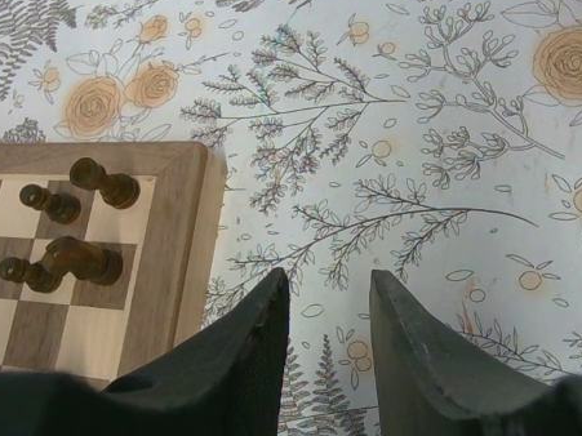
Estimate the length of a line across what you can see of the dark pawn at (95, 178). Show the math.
Physical size ≈ 3.3 cm
Edge pixels: (73, 167), (136, 199)
Size in pixels = √((136 − 73)² + (199 − 167)²) = 71 px
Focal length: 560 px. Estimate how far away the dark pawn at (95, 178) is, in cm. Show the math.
Depth = focal length × physical size / size in pixels = 560 × 3.3 / 71 = 26.0 cm
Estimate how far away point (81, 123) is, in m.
0.323
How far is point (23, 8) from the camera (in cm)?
36.5
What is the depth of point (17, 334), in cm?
26.2
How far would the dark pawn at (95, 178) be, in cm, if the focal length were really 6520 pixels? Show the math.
Depth = focal length × physical size / size in pixels = 6520 × 3.3 / 71 = 303.0 cm
